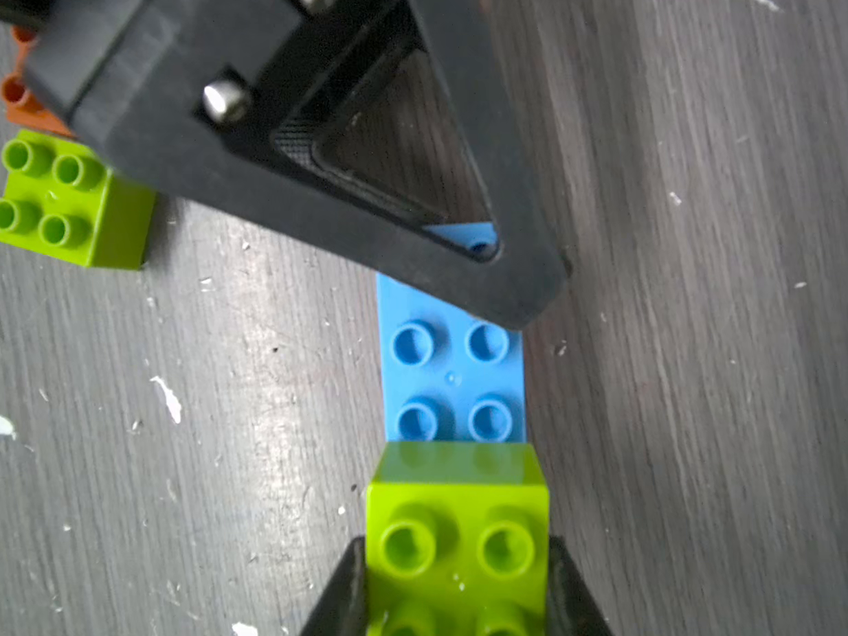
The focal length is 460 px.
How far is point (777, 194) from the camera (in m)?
0.13
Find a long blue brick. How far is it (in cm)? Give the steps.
Position in the image: (450, 373)
Endpoints: (382, 361), (521, 355)
Size in pixels = √((521 - 382)² + (361 - 355)²) = 139 px
Real size ≈ 3.1 cm
Distance from the camera = focal length · real size / size in pixels = 460 · 3.1 / 139 = 10.3 cm
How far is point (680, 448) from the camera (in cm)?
13.5
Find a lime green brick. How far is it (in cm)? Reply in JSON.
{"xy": [458, 566], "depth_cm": 8.0}
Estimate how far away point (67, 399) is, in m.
0.15
